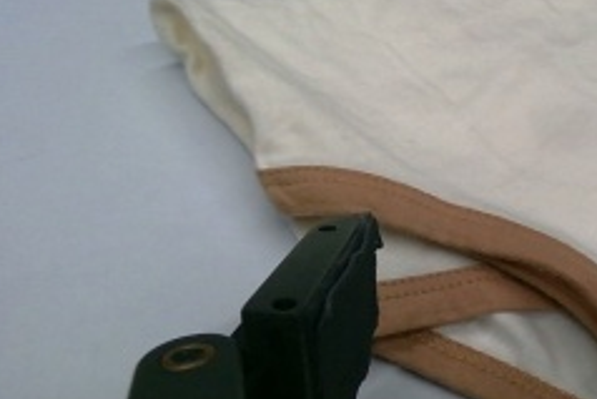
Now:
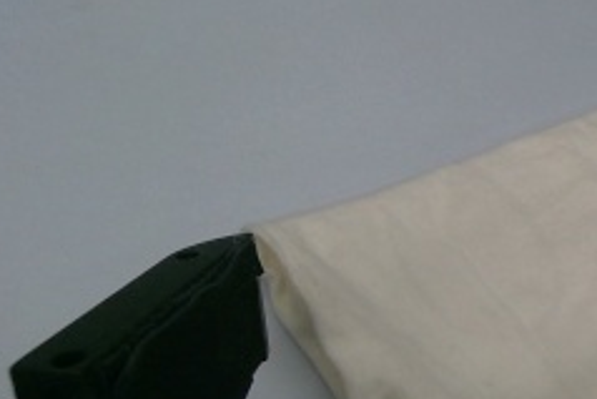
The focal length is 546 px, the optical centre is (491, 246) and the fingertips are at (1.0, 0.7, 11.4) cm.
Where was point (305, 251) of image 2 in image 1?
[216, 17]
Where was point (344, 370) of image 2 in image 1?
[249, 101]
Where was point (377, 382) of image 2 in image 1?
[284, 113]
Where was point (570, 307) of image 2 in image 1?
[499, 86]
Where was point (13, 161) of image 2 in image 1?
out of view
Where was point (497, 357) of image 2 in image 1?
[421, 122]
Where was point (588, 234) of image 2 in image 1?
[520, 34]
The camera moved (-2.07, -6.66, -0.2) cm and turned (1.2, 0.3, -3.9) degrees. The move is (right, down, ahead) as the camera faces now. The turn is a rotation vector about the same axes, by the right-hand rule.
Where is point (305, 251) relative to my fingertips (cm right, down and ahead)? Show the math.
Same point in image 1: (216, 17)
Lens distortion: small
With the camera's turn undone = (216, 17) rotated by (-1.2, -0.3, 3.9) degrees = (231, 12)
Parallax in y = 12 - 251 = -239 px
Pixels from centre = 12 - 246 = -234 px
Depth = (focal length * move down - pixels from centre * move ahead) / parallax = (546 * (-6.66) - (-234) * (-0.2)) / (-239) = (-3636.36 - 46.8) / (-239) = -3683.16 / (-239) = 15.4 cm
Right of the camera = (x - centre x) * depth / focal length = (305 - 491) * 15.4 / 546 = -5.2 cm
Down from the camera = (y - centre y) * depth / focal length = (251 - 246) * 15.4 / 546 = 0.1 cm
Offset = (right, down, depth) - fingertips = (-5.2, 0.1, 15.4) - (1.0, 0.7, 11.4) = (-6.2, -0.6, 4.0) cm
Between the fingers? no
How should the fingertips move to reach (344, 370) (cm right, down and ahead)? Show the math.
Same point in image 1: (249, 101)
Lens distortion: small
With the camera's turn undone = (249, 101) rotated by (-1.2, -0.3, 3.9) degrees = (257, 97)
Parallax in y = 97 - 370 = -273 px
Pixels from centre = 97 - 246 = -149 px
Depth = (focal length * move down - pixels from centre * move ahead) / parallax = (546 * (-6.66) - (-149) * (-0.2)) / (-273) = (-3636.36 - 29.8) / (-273) = -3666.16 / (-273) = 13.4 cm
Right of the camera = (x - centre x) * depth / focal length = (344 - 491) * 13.4 / 546 = -3.6 cm
Down from the camera = (y - centre y) * depth / focal length = (370 - 246) * 13.4 / 546 = 3.0 cm
Offset = (right, down, depth) - fingertips = (-3.6, 3.0, 13.4) - (1.0, 0.7, 11.4) = (-4.6, 2.3, 2.0) cm
Between the fingers? no
